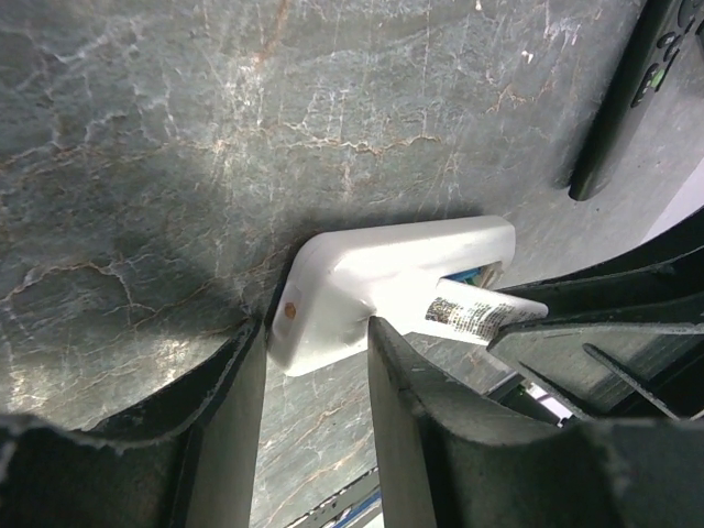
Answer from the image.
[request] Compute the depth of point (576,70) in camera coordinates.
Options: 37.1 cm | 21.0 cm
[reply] 21.0 cm
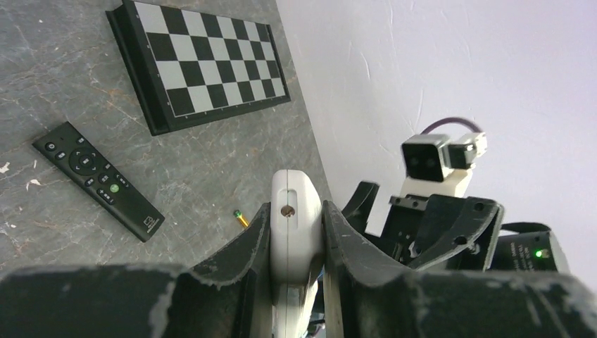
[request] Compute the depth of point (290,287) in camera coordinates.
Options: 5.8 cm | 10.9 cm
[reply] 10.9 cm
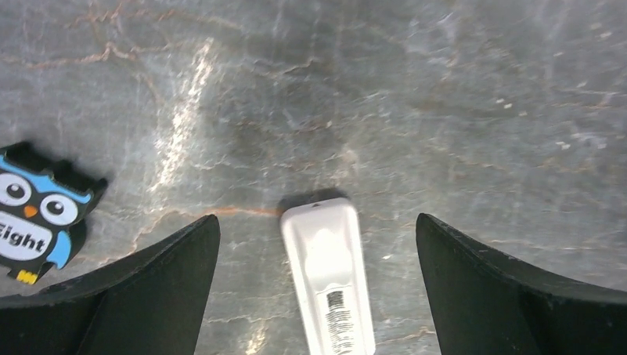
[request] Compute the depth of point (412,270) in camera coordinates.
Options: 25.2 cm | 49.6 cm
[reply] 25.2 cm
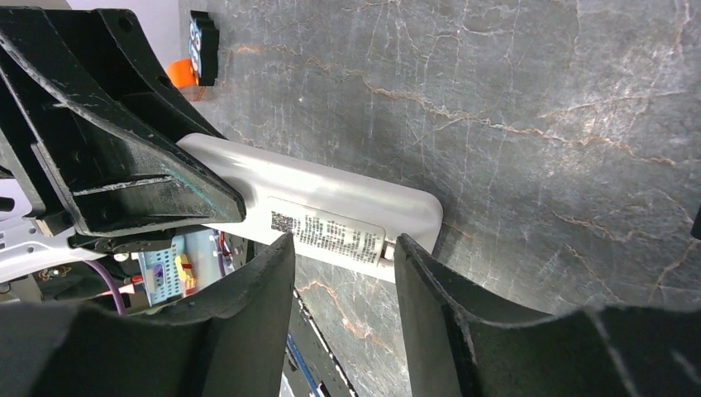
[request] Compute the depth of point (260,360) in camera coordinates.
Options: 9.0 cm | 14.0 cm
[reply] 9.0 cm
